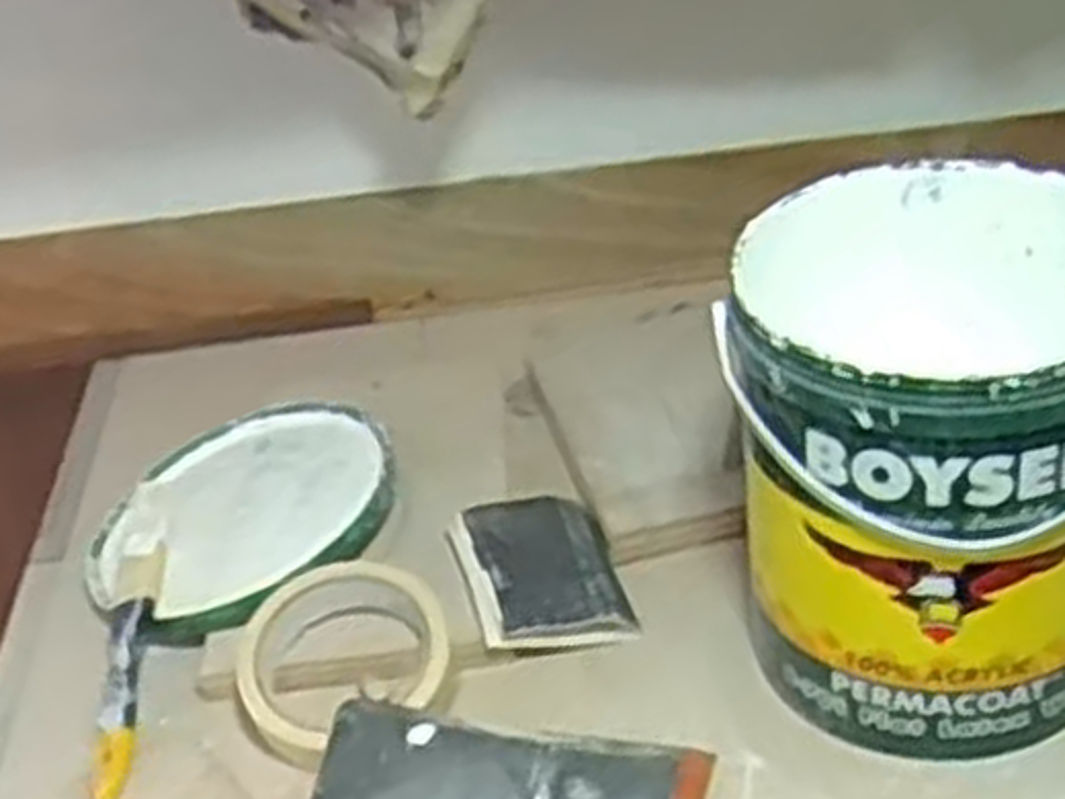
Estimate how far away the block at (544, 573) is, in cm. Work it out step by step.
Edge pixels: (515, 498), (567, 649)
Actual size ≈ 8.0 cm
Size in pixels = √((567 - 515)² + (649 - 498)²) = 160 px
Focal length ≈ 1540 px
Distance from the camera = focal length × actual size / size in pixels = 1540 × 8.0 / 160 = 77.0 cm
